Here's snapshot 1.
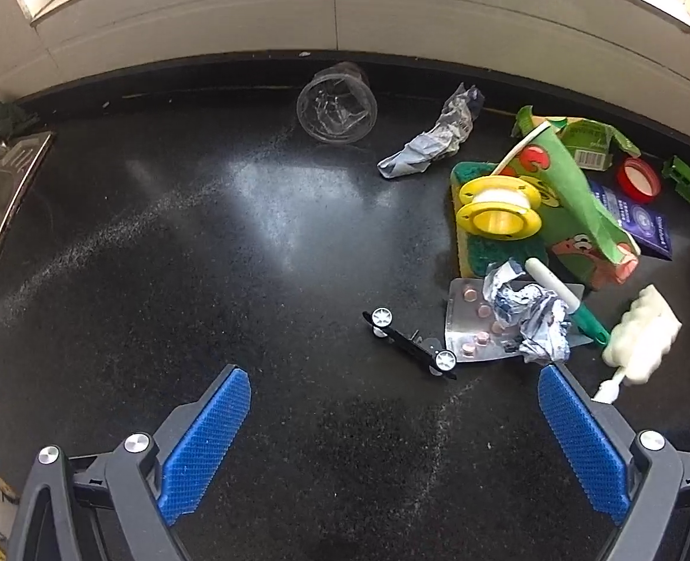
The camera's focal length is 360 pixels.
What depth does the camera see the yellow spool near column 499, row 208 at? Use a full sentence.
Along the camera's viewing axis, the yellow spool near column 499, row 208 is 0.204m out.
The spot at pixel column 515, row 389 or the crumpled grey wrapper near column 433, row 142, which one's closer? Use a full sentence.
Depth-wise, of the crumpled grey wrapper near column 433, row 142 and the spot at pixel column 515, row 389, the nearer is the spot at pixel column 515, row 389.
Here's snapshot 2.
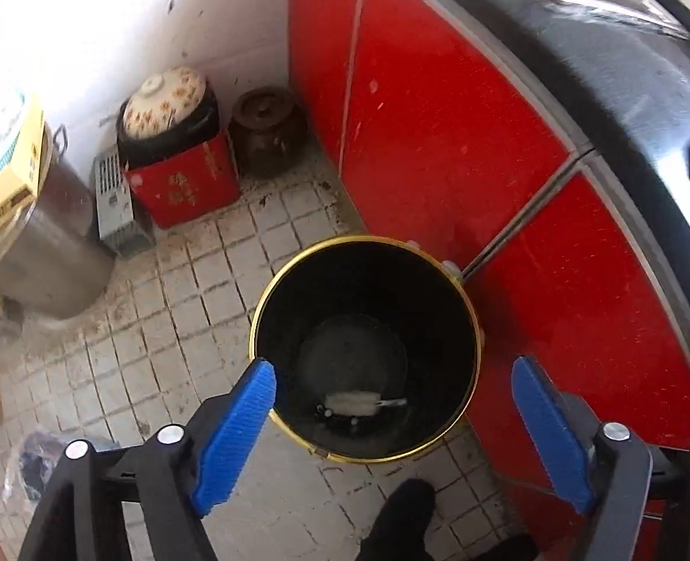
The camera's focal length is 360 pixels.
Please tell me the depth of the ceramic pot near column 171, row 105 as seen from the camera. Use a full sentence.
As far as I can tell, the ceramic pot near column 171, row 105 is 0.647m from the camera.
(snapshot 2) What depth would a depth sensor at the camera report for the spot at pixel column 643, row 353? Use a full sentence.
Looking through the camera, the spot at pixel column 643, row 353 is about 0.214m away.
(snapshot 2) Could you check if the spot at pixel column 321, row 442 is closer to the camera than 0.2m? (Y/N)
N
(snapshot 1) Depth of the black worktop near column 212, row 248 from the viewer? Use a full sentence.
The estimated depth of the black worktop near column 212, row 248 from the camera is 0.284m.
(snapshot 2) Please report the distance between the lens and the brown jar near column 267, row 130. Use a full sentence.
The brown jar near column 267, row 130 appears at a camera distance of 0.814m.
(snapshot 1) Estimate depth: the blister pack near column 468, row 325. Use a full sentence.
The image puts the blister pack near column 468, row 325 at a depth of 0.244m.
